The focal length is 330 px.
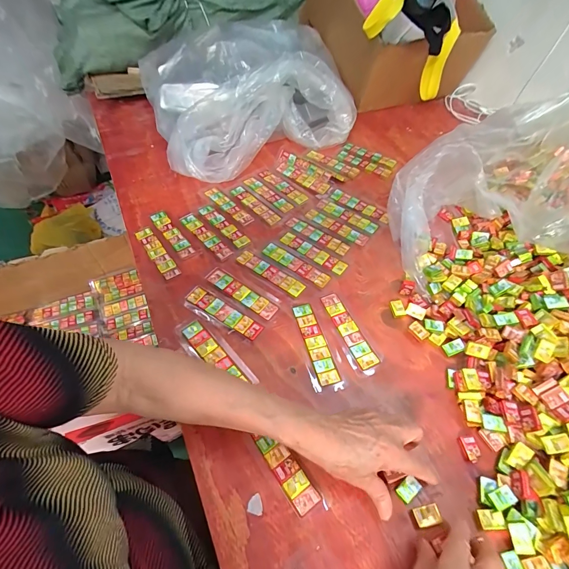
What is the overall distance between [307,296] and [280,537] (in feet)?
0.939

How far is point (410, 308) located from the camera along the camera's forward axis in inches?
18.64

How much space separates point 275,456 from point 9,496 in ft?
0.746

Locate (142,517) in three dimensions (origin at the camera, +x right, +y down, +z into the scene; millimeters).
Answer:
(-150, 246, 346)

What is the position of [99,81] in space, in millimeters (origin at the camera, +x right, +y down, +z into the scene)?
(-501, -551, 889)

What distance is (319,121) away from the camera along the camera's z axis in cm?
69.6

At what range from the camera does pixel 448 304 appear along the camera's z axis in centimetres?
46.1

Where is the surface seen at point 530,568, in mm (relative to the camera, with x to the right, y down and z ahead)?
(230, 266, 308)

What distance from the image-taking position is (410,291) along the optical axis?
1.623ft

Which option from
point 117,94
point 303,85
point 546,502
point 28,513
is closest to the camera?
point 28,513

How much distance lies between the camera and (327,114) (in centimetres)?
68.2

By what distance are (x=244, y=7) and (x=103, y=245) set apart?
0.755 m

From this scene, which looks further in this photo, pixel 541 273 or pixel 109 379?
pixel 541 273

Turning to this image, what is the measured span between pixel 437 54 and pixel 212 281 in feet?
1.974

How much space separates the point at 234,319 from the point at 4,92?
157.9cm

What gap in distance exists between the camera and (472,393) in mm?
395

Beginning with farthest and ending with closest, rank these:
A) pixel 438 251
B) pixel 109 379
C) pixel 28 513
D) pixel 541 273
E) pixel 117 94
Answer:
pixel 117 94 > pixel 438 251 > pixel 541 273 > pixel 109 379 > pixel 28 513

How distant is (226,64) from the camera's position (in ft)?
2.297

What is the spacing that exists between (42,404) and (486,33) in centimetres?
103.5

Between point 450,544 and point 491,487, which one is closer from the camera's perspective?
point 450,544

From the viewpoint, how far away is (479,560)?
27.1cm

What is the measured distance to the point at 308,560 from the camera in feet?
1.022

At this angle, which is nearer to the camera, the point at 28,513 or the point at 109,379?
the point at 28,513
